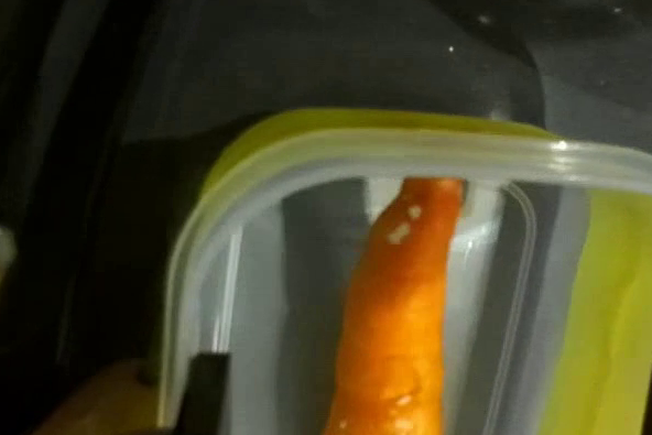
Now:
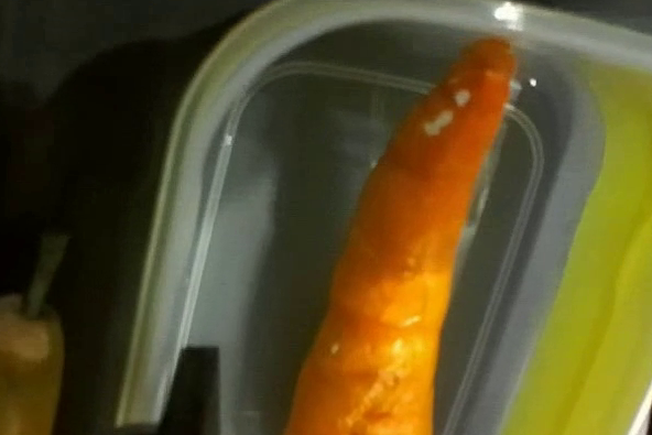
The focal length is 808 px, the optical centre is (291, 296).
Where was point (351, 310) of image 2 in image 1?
moved
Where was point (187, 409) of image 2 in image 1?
on the gripper
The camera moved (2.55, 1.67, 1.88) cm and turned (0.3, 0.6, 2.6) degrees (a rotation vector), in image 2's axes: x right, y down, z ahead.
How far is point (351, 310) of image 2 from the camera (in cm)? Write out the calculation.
Match in image 1: it moved, so can't triangulate
Estimated depth ~ 18.2 cm
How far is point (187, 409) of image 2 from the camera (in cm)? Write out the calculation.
Match in image 1: it moves with the camera, so can't triangulate
Estimated depth ~ 13.2 cm
